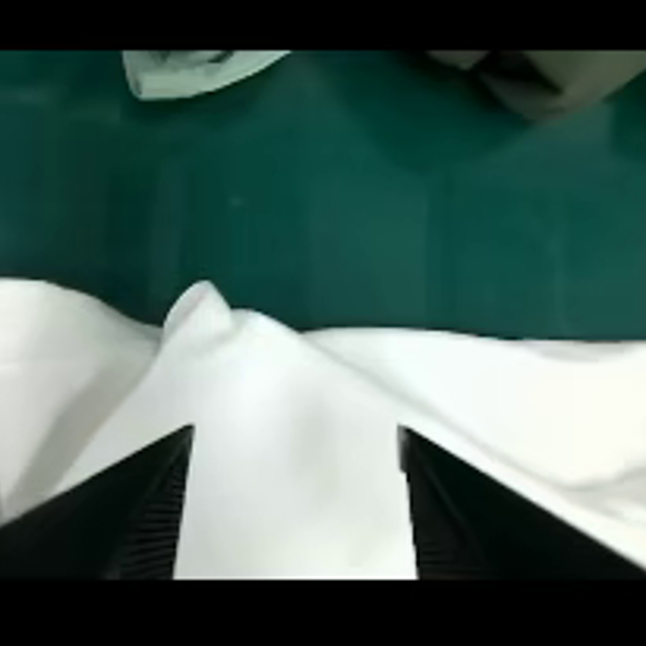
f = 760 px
depth of pixel (x=146, y=146): 30.4 cm
range offset pixel (x=108, y=77) behind pixel (x=55, y=363): 4.2 cm
pixel (x=29, y=105) observed depth: 29.1 cm
pixel (x=115, y=398) depth value: 26.6 cm
estimated depth of pixel (x=159, y=190): 30.2 cm
pixel (x=152, y=307) camera distance: 29.5 cm
